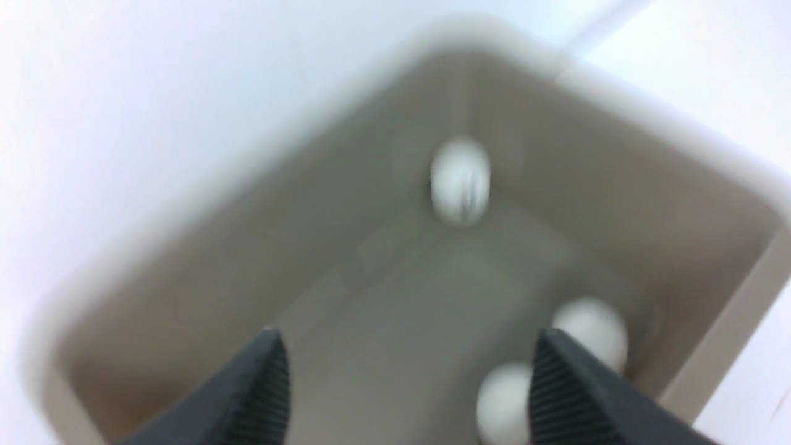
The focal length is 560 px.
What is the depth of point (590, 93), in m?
0.306
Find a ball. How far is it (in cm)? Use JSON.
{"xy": [460, 165], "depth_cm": 35.0}
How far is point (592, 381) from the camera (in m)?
0.091
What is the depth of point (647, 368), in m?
0.269
